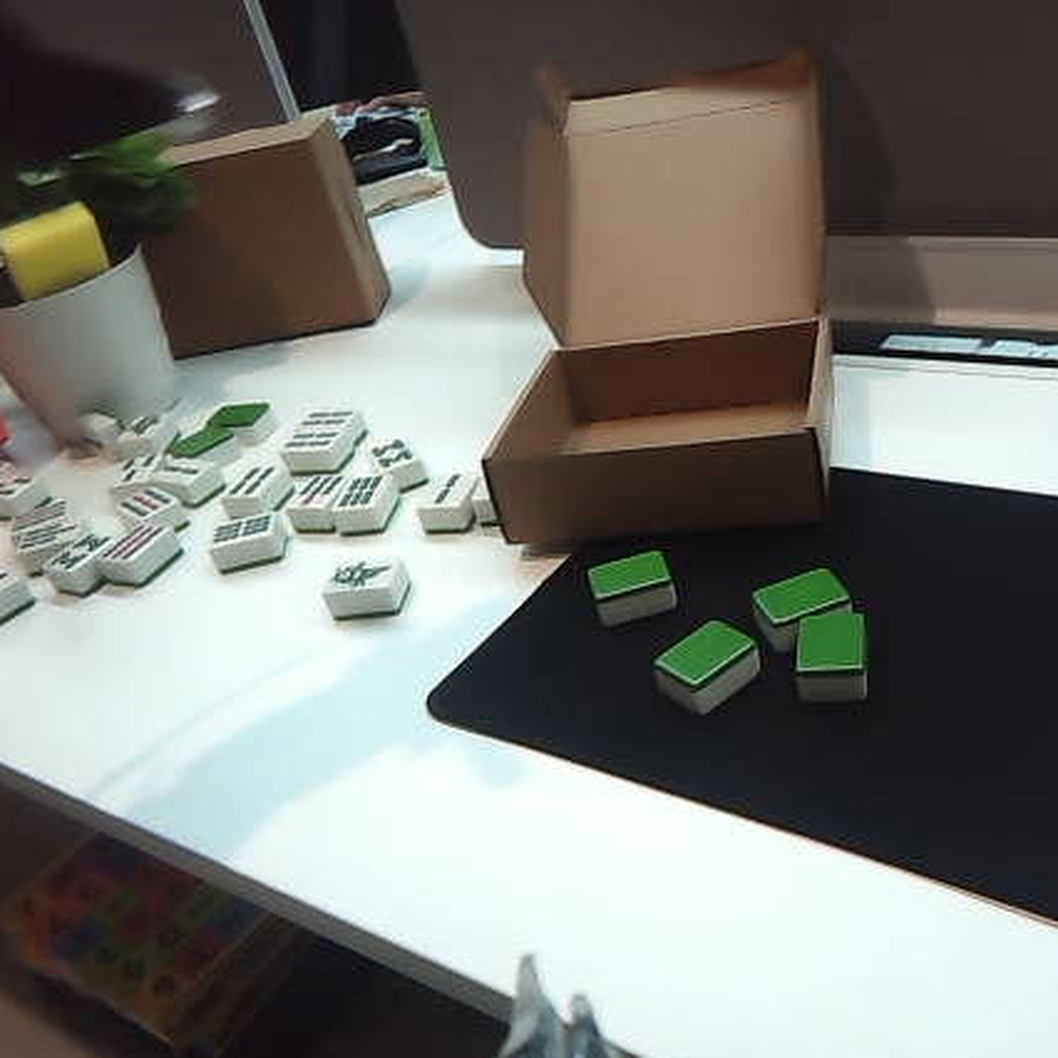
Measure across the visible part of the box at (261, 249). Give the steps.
Real size ~ 18.2 cm
Edge pixels: (236, 136), (282, 337)
Size in pixels = sqrt((282 - 236)**2 + (337 - 136)**2) = 206 px
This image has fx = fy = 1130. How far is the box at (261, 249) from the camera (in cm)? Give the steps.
Depth = focal length * real size / size in pixels = 1130 * 18.2 / 206 = 99.8 cm
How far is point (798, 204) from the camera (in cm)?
81.5
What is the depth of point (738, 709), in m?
0.56
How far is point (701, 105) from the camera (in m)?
0.86
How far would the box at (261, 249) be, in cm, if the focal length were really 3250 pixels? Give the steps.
Depth = focal length * real size / size in pixels = 3250 * 18.2 / 206 = 287.1 cm
